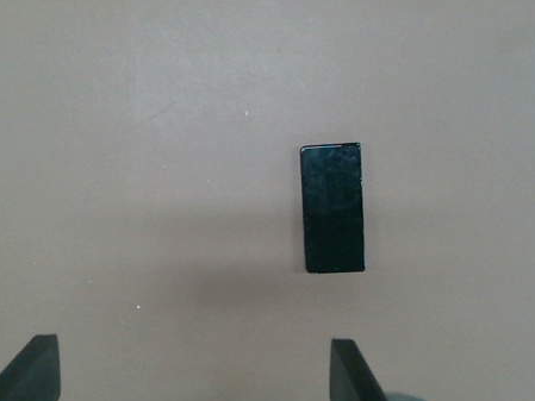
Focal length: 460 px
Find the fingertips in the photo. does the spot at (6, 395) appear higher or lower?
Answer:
lower
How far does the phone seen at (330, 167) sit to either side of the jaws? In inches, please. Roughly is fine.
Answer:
right by 5 inches
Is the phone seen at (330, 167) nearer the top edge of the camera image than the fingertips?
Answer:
yes
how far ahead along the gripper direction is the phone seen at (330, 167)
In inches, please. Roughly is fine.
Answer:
16 inches
